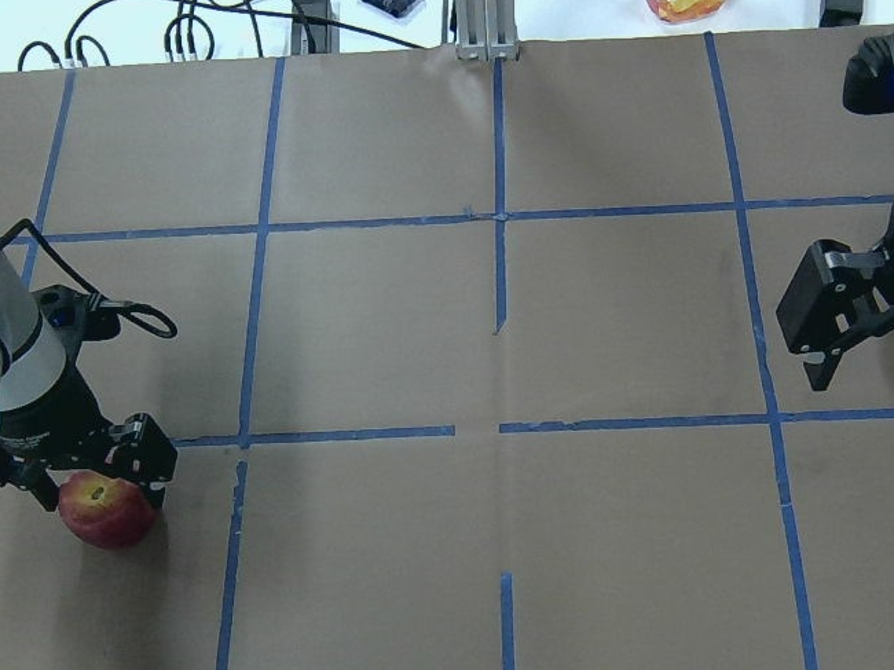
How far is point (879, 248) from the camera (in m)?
0.47
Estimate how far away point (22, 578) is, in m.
0.85
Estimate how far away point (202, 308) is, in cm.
95.6
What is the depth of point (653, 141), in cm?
100.8
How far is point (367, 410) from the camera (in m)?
0.90
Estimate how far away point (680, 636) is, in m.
0.80
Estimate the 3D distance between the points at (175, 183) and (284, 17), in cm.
31.7
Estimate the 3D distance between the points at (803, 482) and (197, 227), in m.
0.65
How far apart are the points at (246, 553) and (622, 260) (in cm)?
45.6
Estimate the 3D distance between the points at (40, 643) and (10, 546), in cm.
9.9
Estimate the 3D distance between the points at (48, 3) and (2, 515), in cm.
76.7
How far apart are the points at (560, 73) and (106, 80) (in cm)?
51.5
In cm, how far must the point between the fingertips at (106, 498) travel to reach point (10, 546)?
12.5
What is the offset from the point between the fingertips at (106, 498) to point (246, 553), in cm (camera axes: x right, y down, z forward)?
11.2, 5.0, 3.0
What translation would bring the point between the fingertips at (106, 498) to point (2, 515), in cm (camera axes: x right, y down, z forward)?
-11.7, 1.8, 5.6
